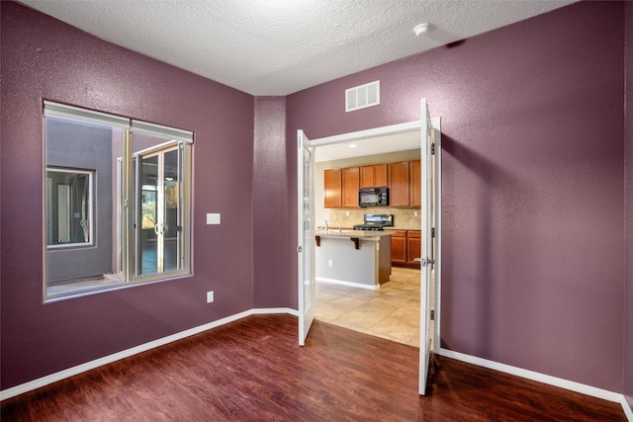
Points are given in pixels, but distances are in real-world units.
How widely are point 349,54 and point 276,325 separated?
2.91 m

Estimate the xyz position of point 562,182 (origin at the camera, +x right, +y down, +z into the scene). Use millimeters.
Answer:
(1801, -210, 2096)

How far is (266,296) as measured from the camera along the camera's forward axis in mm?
3627

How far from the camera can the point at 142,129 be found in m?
2.70

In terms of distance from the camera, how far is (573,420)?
1730mm

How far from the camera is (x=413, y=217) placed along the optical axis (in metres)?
6.73

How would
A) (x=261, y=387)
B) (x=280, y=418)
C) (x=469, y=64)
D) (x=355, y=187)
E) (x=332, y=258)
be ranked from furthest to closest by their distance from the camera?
(x=355, y=187) → (x=332, y=258) → (x=469, y=64) → (x=261, y=387) → (x=280, y=418)

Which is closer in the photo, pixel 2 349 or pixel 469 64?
pixel 2 349

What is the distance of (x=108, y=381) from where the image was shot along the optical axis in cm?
214

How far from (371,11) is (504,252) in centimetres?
214

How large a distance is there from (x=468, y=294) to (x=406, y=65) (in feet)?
7.12

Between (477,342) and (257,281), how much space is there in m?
2.44

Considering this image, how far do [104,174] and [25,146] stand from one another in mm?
3405

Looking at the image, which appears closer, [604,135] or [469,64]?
[604,135]

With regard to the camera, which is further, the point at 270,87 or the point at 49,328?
the point at 270,87

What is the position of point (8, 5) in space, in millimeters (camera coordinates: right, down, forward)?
(-2119, -1415, 1967)

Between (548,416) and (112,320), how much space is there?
10.7 ft

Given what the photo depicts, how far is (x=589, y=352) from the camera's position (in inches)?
78.2

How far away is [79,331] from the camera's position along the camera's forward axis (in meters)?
2.27

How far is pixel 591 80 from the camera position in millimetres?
1998

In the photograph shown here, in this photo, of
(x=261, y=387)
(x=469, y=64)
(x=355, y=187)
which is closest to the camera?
(x=261, y=387)

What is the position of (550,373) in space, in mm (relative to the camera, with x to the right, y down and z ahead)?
(1730, 1200, 2115)

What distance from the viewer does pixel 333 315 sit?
351 cm
